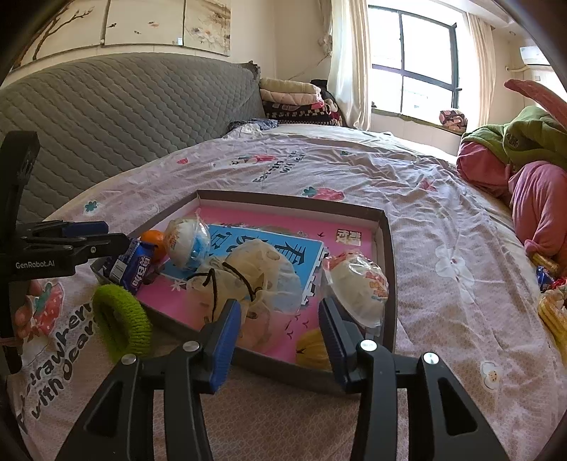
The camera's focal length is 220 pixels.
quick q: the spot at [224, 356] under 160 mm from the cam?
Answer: Yes
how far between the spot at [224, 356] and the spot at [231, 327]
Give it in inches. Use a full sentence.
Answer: The straight-line distance between the spot at [224, 356] and the spot at [231, 327] is 0.7 in.
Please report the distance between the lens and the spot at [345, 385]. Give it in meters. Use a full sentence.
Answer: In this image, the depth of the spot at [345, 385] is roughly 0.062 m.
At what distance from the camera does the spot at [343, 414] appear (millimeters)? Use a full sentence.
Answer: The camera sees the spot at [343, 414] at a depth of 104 mm.
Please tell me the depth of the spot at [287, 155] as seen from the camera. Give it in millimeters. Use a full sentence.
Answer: The camera sees the spot at [287, 155] at a depth of 591 mm.
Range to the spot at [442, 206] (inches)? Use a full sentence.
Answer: Looking through the camera, the spot at [442, 206] is about 13.4 in away.
